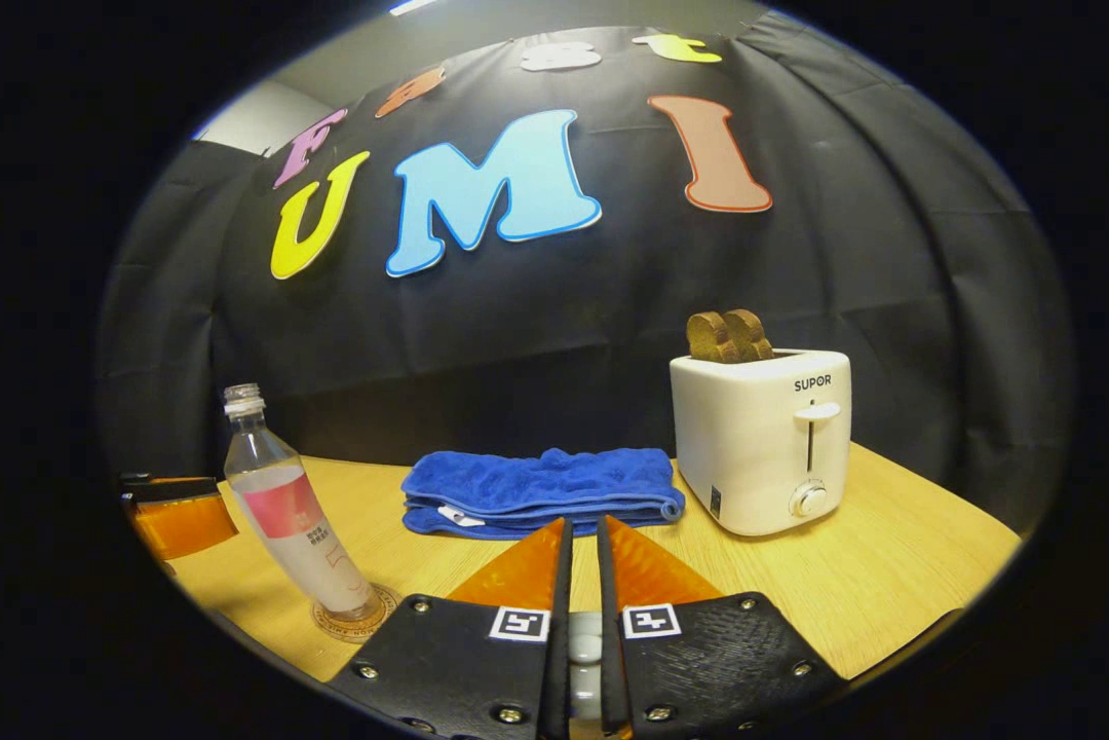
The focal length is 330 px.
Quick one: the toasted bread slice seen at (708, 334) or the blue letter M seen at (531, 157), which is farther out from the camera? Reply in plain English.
That's the blue letter M.
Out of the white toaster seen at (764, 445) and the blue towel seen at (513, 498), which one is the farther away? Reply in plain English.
the blue towel
